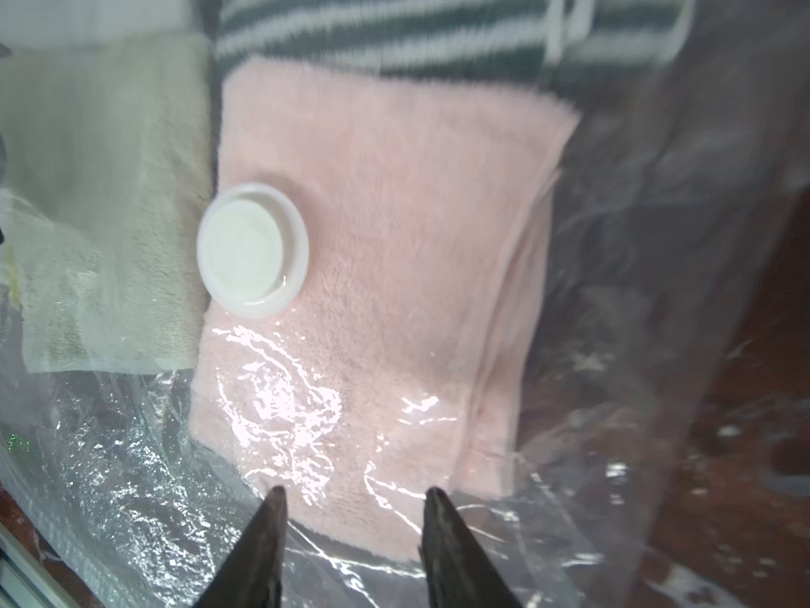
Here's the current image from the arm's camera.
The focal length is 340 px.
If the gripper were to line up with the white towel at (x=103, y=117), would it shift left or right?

left

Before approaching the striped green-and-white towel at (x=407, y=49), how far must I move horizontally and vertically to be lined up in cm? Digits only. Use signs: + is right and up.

2.2, 11.6

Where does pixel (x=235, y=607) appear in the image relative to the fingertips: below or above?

below

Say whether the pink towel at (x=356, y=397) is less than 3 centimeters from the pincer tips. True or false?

false

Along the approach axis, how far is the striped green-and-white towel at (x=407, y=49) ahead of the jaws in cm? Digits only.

12.2

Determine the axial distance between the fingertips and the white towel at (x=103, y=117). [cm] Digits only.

14.6

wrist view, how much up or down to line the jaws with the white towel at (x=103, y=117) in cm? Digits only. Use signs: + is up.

9.1

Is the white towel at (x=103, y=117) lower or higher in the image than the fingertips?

higher

